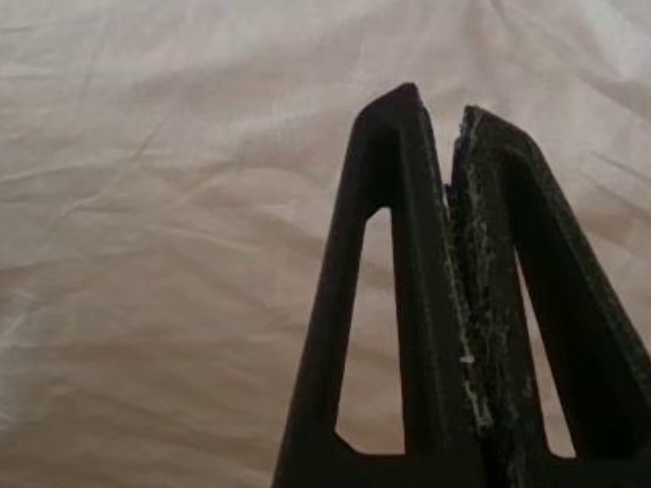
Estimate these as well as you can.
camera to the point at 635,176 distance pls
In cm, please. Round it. It's about 39 cm away.
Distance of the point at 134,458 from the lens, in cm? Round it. The camera is 47 cm from the point at 134,458.
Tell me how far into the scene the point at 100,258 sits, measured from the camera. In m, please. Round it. I'd estimate 0.42 m.
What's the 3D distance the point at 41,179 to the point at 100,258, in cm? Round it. Somewhere around 4 cm.
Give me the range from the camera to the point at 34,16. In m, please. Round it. The depth is 0.41 m.
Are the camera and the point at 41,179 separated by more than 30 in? no
